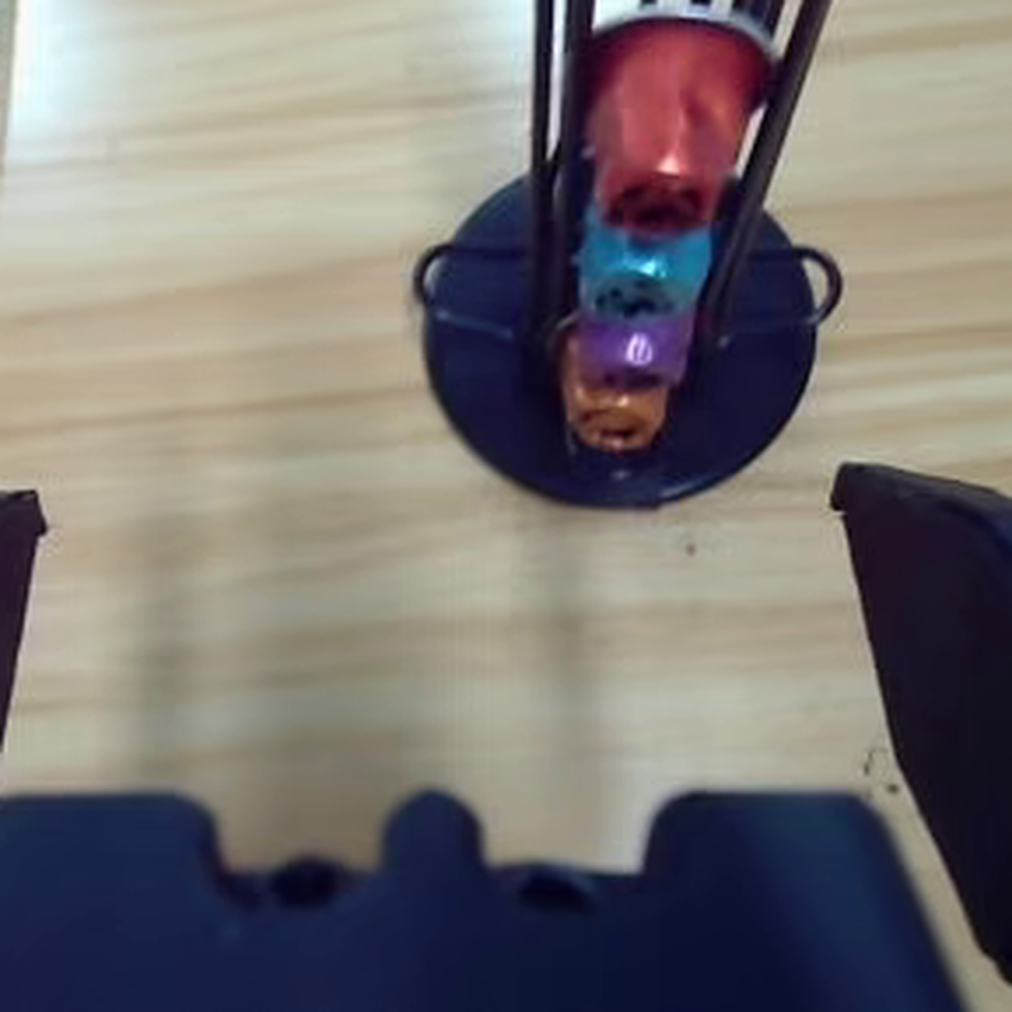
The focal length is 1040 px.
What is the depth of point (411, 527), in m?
0.291
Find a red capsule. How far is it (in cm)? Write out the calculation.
Position in the image: (674, 78)
Edges: (589, 126), (746, 119)
Apparent size = √((746 − 589)² + (126 − 119)²) = 157 px
Physical size ≈ 2.5 cm
Depth = focal length × physical size / apparent size = 1040 × 2.5 / 157 = 16.6 cm
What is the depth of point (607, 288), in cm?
20.3
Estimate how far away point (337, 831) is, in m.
0.270
